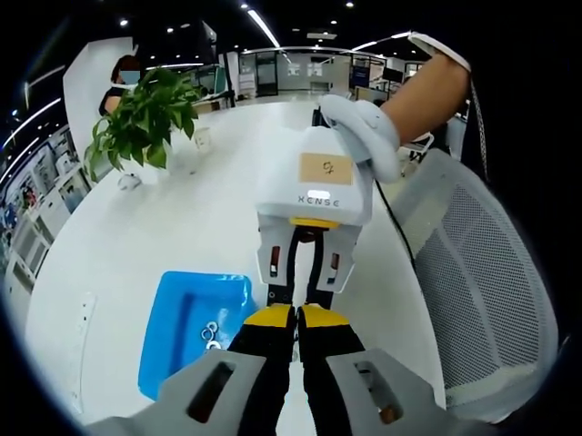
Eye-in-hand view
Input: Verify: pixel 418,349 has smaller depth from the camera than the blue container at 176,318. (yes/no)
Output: yes
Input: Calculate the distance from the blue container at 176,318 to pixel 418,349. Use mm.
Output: 315
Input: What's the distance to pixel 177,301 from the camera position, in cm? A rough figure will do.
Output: 21
